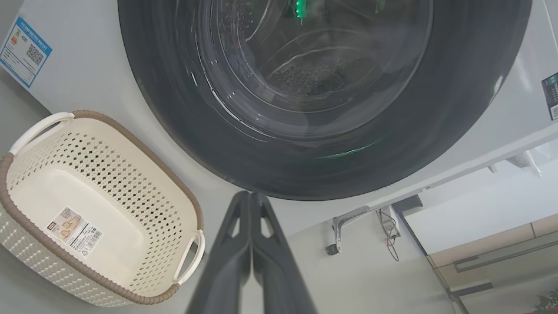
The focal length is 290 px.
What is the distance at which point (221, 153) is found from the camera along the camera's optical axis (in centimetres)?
45.6

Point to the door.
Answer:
[462,120]

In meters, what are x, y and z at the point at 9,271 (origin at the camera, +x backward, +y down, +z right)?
(-0.338, 0.156, -0.368)

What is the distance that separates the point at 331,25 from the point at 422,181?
27.1 cm

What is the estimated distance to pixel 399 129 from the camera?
0.408m

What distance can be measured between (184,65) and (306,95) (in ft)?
0.608

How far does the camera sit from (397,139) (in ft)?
1.341

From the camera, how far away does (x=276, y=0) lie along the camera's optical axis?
1.314 ft

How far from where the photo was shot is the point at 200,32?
1.316 feet

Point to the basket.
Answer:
[62, 190]

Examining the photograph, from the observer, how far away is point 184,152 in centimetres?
50.0

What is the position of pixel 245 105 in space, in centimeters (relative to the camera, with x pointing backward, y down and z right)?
(-45.1, -8.1, -5.2)

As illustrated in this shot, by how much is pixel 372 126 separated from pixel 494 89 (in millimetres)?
140

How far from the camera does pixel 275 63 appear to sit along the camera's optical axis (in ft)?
1.427

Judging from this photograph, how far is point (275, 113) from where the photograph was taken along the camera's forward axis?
0.455 metres

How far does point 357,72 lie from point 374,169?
13.8cm
